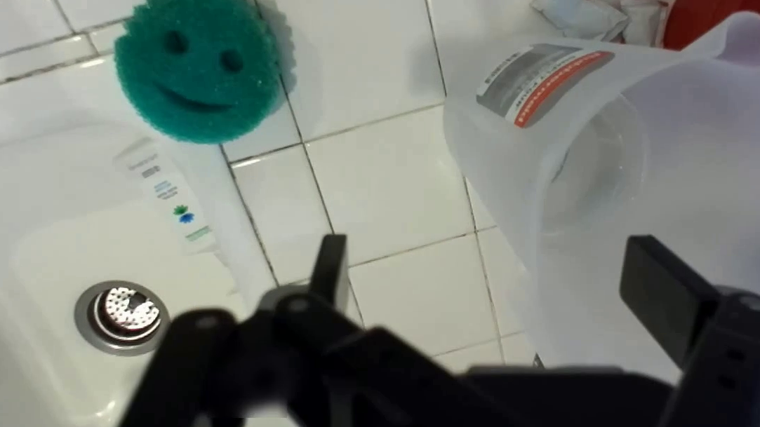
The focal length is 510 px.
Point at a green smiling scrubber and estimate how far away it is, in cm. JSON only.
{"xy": [195, 48], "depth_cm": 31.0}
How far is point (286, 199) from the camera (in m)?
0.392
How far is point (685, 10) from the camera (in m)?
0.356
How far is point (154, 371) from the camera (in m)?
0.093
